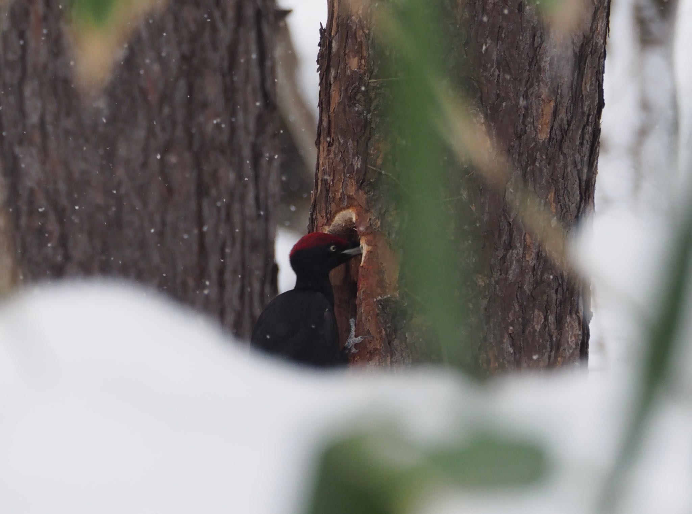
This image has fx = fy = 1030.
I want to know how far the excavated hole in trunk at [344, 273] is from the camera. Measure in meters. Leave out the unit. 1.510
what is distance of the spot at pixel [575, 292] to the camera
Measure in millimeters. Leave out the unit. 1229
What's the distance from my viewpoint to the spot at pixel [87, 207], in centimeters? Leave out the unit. 155.2
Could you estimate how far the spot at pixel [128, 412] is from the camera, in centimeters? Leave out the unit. 77.7
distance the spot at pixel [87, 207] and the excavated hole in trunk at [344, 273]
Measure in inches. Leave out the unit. 15.8
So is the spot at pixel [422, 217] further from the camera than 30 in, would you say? no
